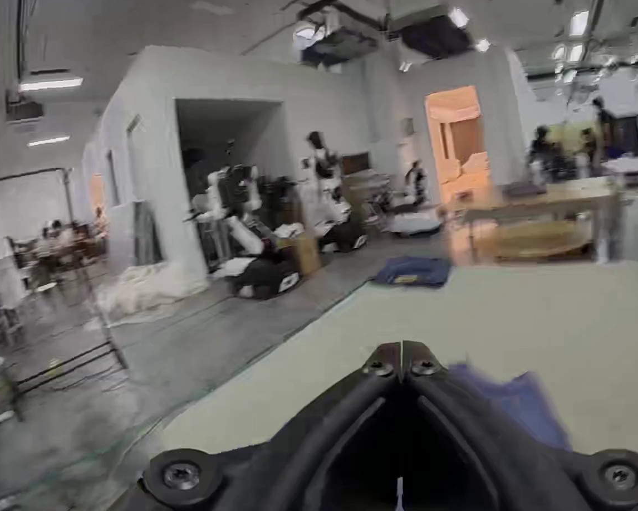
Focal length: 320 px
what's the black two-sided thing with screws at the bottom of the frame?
It's the gripper, with its two fingers meeting at the tips.

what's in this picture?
A black gripper points out over a pale table with blue cloth items, and behind it is a big open workspace with black-and-white robots, tables, an orange-lit doorway and some people in the distance.

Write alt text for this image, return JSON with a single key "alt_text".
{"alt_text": "Wrist camera view of a black gripper over a pale tabletop with blue fabric on it, in a large workshop with robots in the background."}

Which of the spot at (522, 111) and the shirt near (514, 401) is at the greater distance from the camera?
spot at (522, 111)

